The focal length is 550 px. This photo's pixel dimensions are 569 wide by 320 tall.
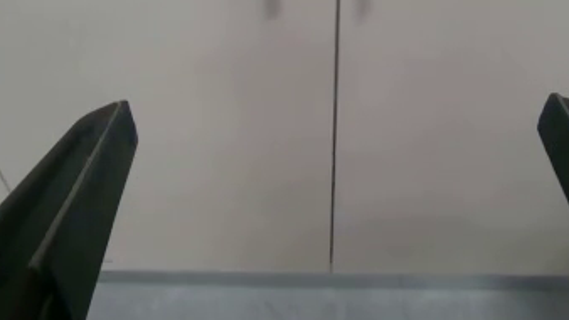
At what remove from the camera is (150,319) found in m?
0.889

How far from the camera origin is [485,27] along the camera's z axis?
1.646 feet

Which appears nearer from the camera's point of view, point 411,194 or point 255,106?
point 255,106

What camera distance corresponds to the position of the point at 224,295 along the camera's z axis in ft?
2.990

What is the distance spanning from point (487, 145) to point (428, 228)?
0.507 feet

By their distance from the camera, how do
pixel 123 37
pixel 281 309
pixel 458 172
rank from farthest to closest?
pixel 281 309 → pixel 458 172 → pixel 123 37

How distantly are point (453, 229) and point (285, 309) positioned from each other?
0.321 metres

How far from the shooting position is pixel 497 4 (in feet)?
1.586

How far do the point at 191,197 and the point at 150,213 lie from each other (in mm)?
64

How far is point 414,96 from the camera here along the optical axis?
56.2 cm

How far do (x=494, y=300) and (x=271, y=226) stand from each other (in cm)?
42.0

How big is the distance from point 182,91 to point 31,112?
17.3 cm

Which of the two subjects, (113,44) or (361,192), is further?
(361,192)

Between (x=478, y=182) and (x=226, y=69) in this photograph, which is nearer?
(x=226, y=69)

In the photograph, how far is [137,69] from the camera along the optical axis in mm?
552

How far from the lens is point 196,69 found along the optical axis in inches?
21.61

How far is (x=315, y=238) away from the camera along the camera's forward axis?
2.404 feet

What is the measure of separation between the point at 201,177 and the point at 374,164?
0.680ft

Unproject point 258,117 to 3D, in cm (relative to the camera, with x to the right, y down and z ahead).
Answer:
(-2.7, -4.7, 58.8)

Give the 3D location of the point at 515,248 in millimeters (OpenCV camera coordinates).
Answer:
(318, 121, 735)

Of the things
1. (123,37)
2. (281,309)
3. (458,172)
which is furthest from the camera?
(281,309)

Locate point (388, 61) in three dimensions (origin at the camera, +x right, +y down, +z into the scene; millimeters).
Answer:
(103, -98, 532)

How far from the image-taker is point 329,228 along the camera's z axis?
71.8 cm
